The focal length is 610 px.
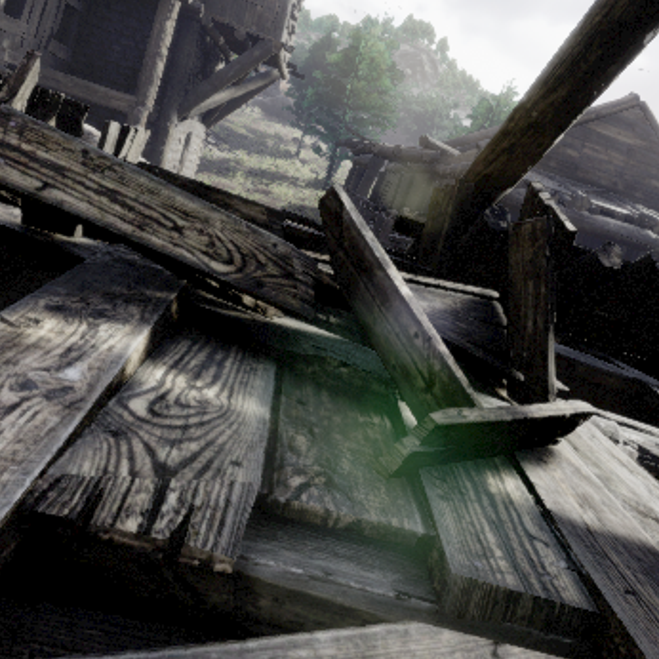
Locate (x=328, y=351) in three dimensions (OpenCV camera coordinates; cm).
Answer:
(1, 7, 224)

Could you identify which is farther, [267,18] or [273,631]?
[267,18]

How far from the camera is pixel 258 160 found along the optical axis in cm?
3665

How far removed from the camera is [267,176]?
32114mm

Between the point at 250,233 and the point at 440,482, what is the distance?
102cm

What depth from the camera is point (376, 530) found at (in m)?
1.45

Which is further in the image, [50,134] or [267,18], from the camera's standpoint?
[267,18]

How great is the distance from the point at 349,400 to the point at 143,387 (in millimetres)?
723

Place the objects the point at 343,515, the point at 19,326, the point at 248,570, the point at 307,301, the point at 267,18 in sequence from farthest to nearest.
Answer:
the point at 267,18 → the point at 307,301 → the point at 19,326 → the point at 343,515 → the point at 248,570

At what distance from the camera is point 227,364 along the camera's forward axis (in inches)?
80.1

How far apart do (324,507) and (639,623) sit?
0.74 meters

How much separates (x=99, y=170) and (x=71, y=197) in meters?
0.11

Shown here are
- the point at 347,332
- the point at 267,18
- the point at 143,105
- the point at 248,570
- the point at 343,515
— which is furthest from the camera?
the point at 267,18

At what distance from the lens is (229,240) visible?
207 cm

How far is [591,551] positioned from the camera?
1614mm

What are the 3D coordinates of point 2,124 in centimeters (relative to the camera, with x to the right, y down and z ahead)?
(-91, -59, 180)

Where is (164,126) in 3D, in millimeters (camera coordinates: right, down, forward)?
(-4240, -5374, 16096)

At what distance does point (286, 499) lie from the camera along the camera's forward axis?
1417 mm

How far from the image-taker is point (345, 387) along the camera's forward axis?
217cm

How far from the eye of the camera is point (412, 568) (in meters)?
1.47

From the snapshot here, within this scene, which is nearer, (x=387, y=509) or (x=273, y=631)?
(x=273, y=631)

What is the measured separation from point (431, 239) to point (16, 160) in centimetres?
307

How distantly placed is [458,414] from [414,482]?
8.9 inches
